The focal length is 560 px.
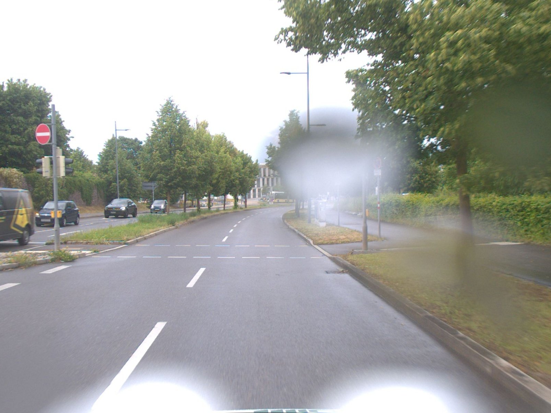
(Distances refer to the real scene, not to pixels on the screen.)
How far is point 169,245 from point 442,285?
1219cm

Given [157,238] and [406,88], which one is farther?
[157,238]

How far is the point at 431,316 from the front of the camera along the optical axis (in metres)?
7.10

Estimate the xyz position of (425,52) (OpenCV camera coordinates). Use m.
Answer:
(1.86, -1.82, 6.92)

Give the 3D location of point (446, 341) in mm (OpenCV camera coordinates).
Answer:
(1891, 1417, 6174)

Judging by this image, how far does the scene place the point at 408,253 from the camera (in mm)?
15439

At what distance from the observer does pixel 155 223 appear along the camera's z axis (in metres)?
31.2

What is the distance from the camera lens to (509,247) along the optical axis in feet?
51.2

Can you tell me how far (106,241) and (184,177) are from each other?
714 inches

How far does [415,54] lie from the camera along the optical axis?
273 inches

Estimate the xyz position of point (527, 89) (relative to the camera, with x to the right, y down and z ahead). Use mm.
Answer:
(3069, -1359, 6799)

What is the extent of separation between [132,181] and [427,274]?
210 ft

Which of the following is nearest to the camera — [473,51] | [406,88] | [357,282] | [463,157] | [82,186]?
[473,51]

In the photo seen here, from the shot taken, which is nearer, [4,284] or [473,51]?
[473,51]

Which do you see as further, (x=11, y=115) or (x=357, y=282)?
(x=11, y=115)

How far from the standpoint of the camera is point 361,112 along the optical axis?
1032cm

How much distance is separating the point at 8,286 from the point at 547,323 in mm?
8890

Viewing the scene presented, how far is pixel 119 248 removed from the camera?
18.2 meters

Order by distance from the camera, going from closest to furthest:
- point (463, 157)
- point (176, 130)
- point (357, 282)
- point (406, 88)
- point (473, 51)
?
point (473, 51)
point (406, 88)
point (463, 157)
point (357, 282)
point (176, 130)

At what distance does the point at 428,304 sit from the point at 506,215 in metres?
12.4

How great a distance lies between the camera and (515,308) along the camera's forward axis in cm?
748

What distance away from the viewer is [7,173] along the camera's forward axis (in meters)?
44.3

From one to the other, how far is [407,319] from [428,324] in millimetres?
509
